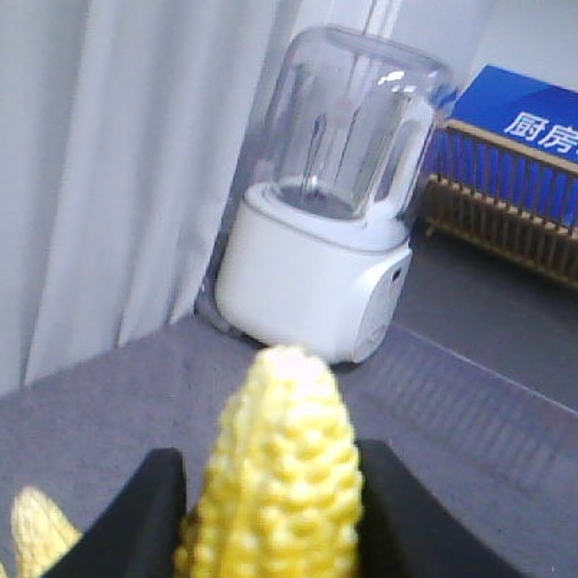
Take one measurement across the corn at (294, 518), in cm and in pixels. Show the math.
Physical size ≈ 2.2 cm
Endpoints: (186, 518), (358, 518)
Apparent size = 358 - 186 = 172 px
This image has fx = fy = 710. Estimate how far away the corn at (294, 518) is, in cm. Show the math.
Distance from the camera = focal length × physical size / apparent size = 710 × 2.2 / 172 = 9.1 cm
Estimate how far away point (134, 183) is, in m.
0.705
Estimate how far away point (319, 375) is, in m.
0.100
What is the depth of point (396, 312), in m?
1.089
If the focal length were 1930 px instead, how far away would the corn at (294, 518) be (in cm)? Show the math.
Distance from the camera = focal length × physical size / apparent size = 1930 × 2.2 / 172 = 24.7 cm
